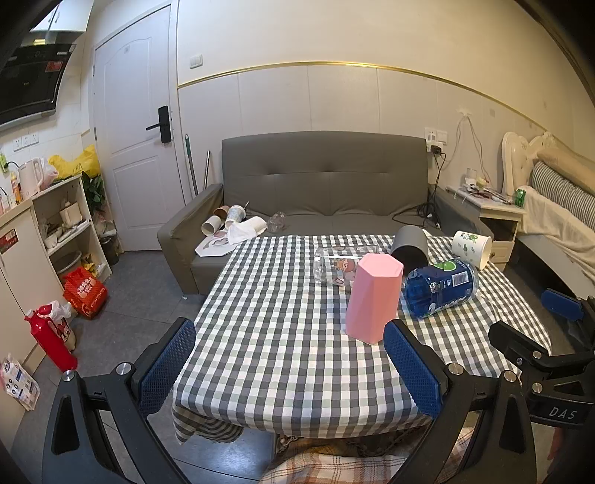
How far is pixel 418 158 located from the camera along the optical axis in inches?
40.71

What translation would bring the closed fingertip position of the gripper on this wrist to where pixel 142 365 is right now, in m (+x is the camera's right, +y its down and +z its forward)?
(-0.055, 0.006, -0.065)

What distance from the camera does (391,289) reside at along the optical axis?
220 millimetres

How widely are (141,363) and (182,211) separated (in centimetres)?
104.2

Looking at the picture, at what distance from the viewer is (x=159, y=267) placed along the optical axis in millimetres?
1424

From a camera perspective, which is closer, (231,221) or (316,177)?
(231,221)

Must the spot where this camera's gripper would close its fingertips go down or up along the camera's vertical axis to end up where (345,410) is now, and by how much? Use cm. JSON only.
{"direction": "down", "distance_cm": 11.7}

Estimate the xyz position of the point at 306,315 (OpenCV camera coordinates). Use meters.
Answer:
(0.025, 0.083, 0.306)

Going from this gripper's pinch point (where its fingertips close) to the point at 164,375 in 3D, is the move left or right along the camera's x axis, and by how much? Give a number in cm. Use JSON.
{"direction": "left", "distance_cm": 4.9}

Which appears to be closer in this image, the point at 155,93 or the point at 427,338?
the point at 427,338

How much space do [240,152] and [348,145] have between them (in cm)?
58.1

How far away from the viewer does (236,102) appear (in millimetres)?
1076

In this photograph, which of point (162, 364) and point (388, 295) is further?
point (388, 295)

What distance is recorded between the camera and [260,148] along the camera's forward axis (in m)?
1.12

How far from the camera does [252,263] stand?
0.43m

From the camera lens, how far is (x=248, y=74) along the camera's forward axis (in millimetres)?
983

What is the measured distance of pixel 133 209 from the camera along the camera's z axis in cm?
146.7

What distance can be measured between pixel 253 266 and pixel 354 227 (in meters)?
0.73

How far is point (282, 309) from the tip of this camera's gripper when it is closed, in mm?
194

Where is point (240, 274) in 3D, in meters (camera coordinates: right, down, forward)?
(-0.086, 0.034, 0.402)

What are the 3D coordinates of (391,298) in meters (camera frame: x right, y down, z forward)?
(0.110, 0.046, 0.225)

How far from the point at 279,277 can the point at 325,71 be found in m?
1.21

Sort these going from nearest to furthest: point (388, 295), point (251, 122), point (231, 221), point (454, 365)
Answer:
point (454, 365) < point (388, 295) < point (231, 221) < point (251, 122)

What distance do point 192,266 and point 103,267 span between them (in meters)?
1.08

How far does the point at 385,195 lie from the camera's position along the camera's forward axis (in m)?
1.13

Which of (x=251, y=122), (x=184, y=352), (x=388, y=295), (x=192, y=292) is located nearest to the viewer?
(x=184, y=352)

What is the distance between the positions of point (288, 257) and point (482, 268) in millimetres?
417
